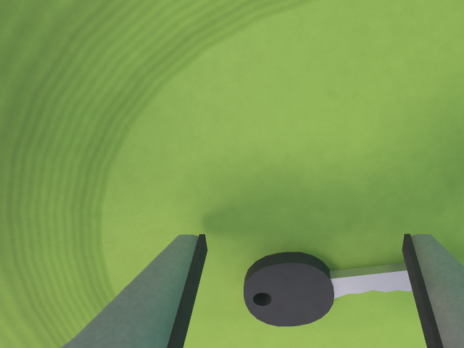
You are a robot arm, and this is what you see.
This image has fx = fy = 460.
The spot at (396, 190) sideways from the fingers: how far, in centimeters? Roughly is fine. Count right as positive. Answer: 2
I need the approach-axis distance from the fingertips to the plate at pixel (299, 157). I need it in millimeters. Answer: 6
